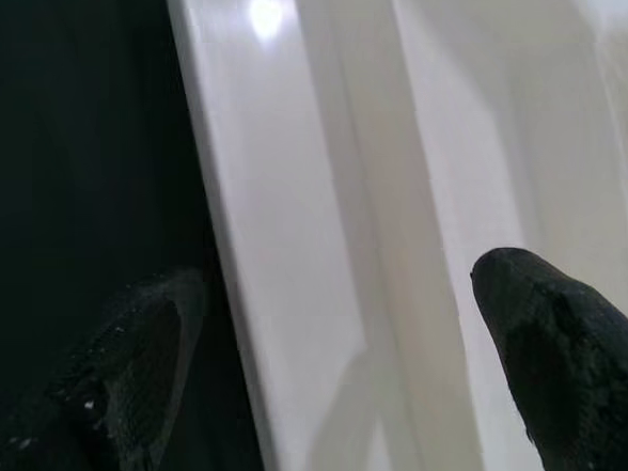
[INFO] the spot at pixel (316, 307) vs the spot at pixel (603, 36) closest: the spot at pixel (316, 307)
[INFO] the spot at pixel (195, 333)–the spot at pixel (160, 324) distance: 2.0 centimeters
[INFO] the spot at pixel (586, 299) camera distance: 6.8 centimeters
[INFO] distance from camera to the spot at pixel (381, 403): 13.1 centimeters
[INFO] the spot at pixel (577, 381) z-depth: 6.5 centimeters
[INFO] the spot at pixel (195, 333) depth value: 9.5 centimeters
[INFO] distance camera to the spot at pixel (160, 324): 7.6 centimeters
